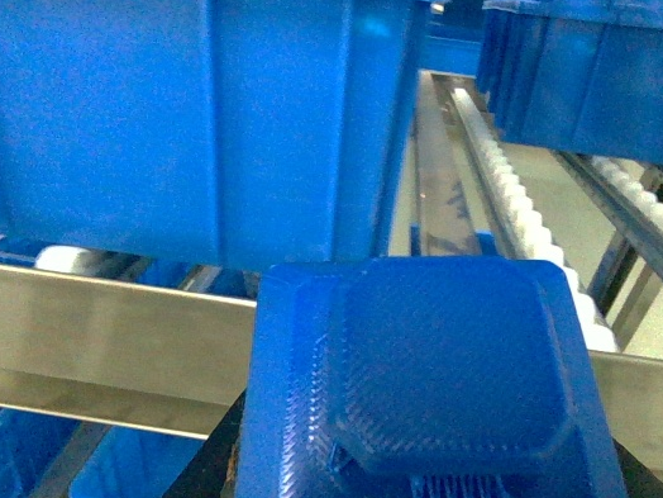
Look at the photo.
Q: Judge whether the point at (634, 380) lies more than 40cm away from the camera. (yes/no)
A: No
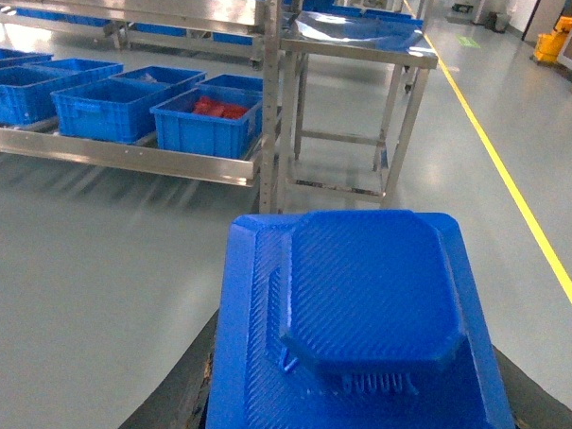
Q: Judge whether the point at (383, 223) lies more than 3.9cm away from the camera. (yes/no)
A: Yes
